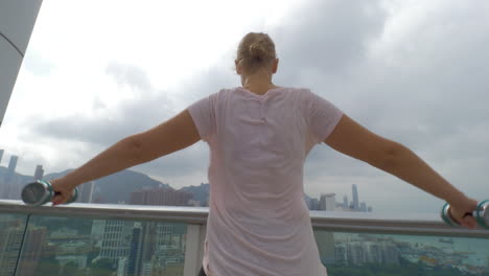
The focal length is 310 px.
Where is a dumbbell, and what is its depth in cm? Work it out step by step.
Pixel: (42, 193)
Endpoints: (21, 192), (77, 194)
Size in the image = √((77 - 21)² + (194 - 192)²) = 56 px
Real size ≈ 21.0 cm
Depth = focal length · real size / size in the image = 310 · 21.0 / 56 = 116.2 cm
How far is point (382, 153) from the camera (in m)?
1.192
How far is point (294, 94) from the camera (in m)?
1.262
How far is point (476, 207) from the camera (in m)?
1.126
